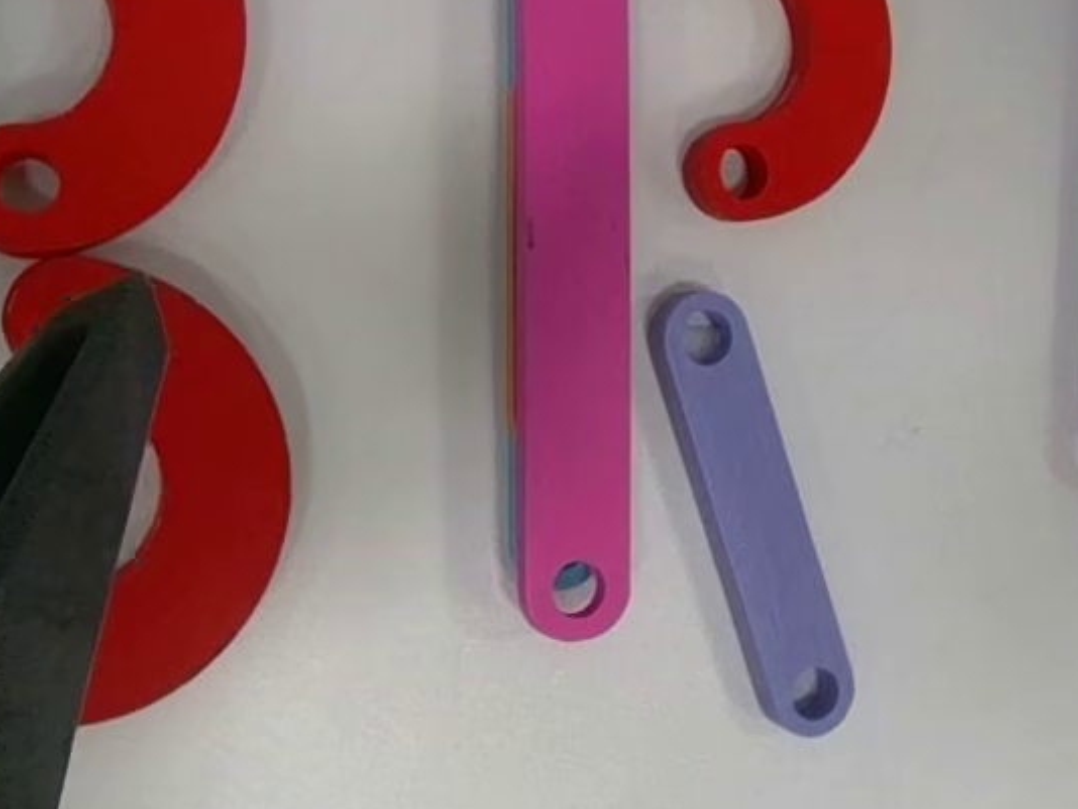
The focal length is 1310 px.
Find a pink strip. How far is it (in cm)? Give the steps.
Location: (574, 21)
Endpoints: (515, 257), (628, 257)
Size in the image = 628 - 515 = 113 px
True size ≈ 2.0 cm
Depth = focal length * true size / size in the image = 1310 * 2.0 / 113 = 23.2 cm
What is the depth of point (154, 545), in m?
0.20
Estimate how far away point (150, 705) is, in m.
0.21
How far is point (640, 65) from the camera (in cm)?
23.9
